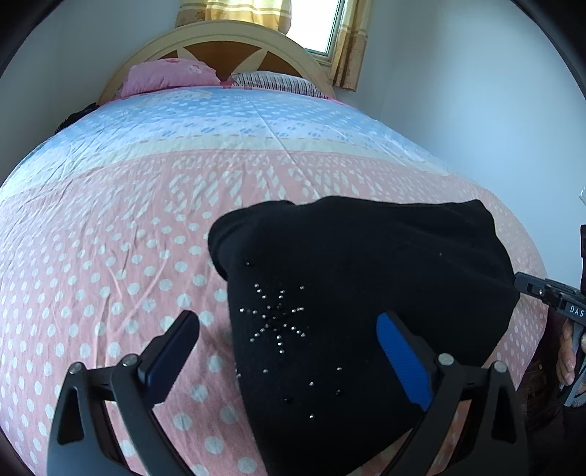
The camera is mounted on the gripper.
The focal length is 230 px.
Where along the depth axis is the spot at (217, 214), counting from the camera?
It's roughly 0.198 meters from the lens.
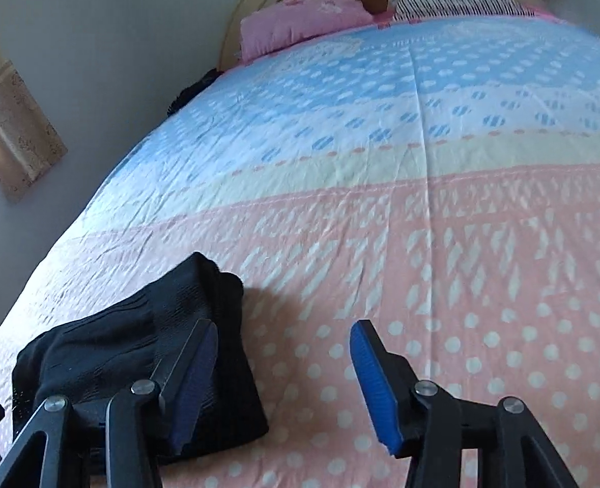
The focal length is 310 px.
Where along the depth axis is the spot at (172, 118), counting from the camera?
It's roughly 0.948 meters from the lens.
